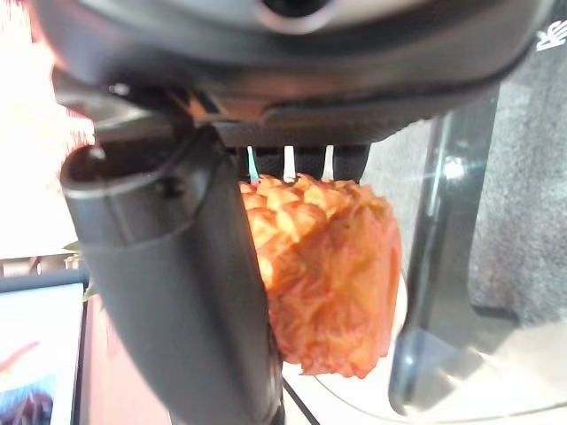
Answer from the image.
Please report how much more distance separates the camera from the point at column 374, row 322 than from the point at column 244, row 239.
0.030 m.
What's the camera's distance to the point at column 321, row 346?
0.094 m.
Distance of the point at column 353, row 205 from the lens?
0.105 m.
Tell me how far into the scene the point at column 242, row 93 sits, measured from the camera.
0.049 m.
